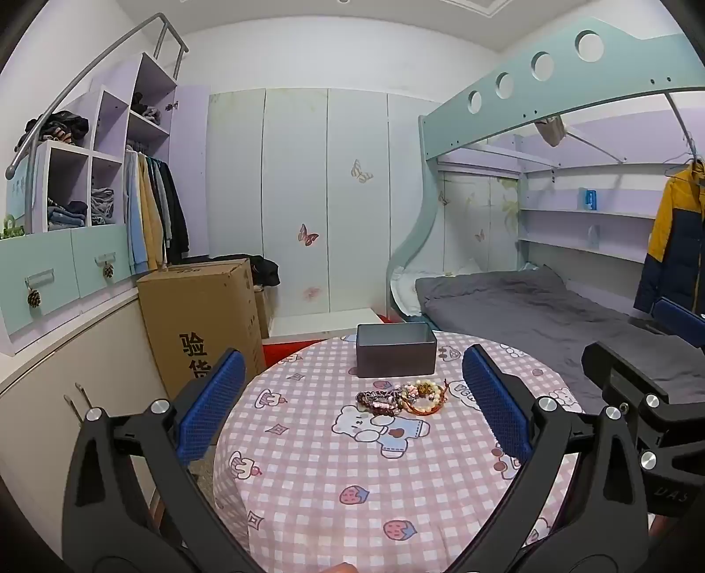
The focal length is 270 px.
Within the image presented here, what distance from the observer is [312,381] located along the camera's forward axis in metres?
0.46

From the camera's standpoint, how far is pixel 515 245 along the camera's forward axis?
191.8 cm

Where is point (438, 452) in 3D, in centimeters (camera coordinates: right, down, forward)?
(10.4, 22.4, 27.2)

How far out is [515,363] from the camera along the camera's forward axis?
0.45 meters

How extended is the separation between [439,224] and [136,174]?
1792 millimetres

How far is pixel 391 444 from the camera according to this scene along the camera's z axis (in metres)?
0.30

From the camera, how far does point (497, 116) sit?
893mm

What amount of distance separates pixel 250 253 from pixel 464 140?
4.437 feet

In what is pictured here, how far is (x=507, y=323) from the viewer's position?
1.07 metres

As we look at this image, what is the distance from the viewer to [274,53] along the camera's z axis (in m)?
1.35

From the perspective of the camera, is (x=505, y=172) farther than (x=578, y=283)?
Yes

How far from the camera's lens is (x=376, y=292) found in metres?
1.77

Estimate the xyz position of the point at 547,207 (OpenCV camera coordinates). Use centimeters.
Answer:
(141.0, -47.1, 160.1)

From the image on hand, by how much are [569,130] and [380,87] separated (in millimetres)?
1251

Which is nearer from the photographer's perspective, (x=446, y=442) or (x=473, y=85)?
(x=446, y=442)

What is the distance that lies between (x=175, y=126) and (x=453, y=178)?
1863 millimetres

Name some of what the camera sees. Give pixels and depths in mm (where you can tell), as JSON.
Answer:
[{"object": "low cabinet", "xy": [66, 362]}, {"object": "open grey box", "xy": [395, 355], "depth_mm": 451}, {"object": "cardboard box", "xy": [203, 318], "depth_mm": 883}, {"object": "pink checked cloth", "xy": [344, 485], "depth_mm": 233}]

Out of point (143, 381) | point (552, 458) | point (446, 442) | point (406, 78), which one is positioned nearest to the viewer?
point (552, 458)
